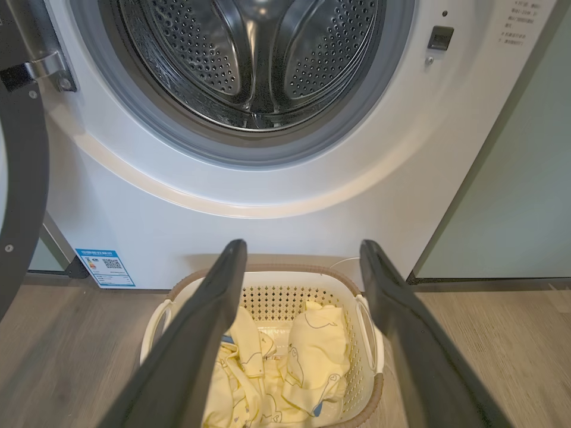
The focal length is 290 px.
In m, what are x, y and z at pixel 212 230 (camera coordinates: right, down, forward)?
(-0.113, 0.026, 0.465)

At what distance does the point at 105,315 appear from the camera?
1.917 ft

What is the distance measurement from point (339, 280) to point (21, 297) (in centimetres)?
64.6

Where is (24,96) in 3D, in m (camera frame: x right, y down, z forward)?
(-0.247, -0.111, 0.278)

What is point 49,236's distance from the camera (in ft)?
1.61

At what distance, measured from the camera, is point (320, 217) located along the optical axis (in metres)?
0.44

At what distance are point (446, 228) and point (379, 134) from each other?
0.21 metres

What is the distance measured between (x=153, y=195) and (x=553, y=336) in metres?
0.81

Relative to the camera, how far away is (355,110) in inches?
13.44

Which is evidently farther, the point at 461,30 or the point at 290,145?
the point at 290,145

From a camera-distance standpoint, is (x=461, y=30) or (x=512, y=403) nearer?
(x=461, y=30)

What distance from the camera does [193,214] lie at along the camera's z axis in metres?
0.44

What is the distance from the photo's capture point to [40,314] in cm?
58.4

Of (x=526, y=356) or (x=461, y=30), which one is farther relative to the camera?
(x=526, y=356)

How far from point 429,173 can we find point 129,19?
15.70 inches

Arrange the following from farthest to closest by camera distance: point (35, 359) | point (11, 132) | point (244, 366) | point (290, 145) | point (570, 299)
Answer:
point (570, 299) → point (35, 359) → point (244, 366) → point (290, 145) → point (11, 132)

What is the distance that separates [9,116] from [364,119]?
1.173ft

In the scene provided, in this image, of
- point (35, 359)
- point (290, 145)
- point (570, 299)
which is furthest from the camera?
point (570, 299)

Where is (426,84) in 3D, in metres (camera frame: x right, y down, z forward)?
(0.160, -0.146, 0.315)

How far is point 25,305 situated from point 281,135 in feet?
2.05

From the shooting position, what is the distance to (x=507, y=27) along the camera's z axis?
257mm

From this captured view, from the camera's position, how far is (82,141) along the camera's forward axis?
0.36m

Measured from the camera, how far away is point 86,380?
1.631ft
